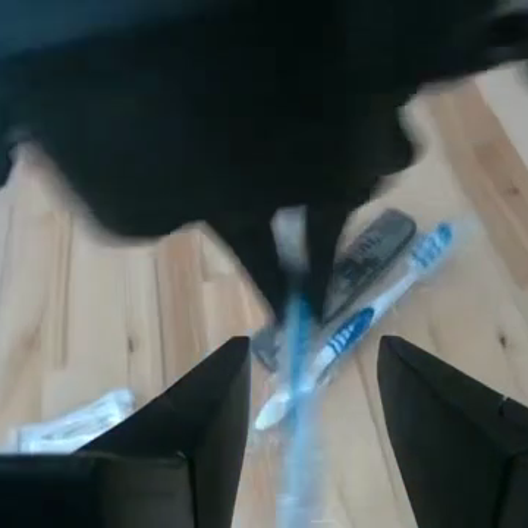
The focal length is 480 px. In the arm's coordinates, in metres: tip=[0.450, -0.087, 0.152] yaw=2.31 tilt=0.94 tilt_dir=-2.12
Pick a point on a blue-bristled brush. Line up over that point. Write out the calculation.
Blue-bristled brush: at (430, 250)
Spot straight below the gripper: (415, 459)
Error right in the image ≈ 0.026 m
Error up in the image ≈ 0.106 m
Image right, in the arm's axes = (cos(yaw), sin(yaw)) = (cos(2.31), sin(2.31)) = (-0.674, 0.739)
Image up, in the arm's axes = (-sin(yaw), cos(yaw)) = (-0.739, -0.674)
Move = error right * image right + error up * image up = 0.026 * (-0.674, 0.739) + 0.106 * (-0.739, -0.674) = (-0.096, -0.052) m
Goal = tip + move = (0.450, -0.087) + (-0.096, -0.052) = (0.354, -0.139) m
Length of the move = sqrt((-0.096)^2 + (-0.052)^2) = 0.109 m
Lined up already (within 0.02 m)? 0.109 >= 0.02, so no
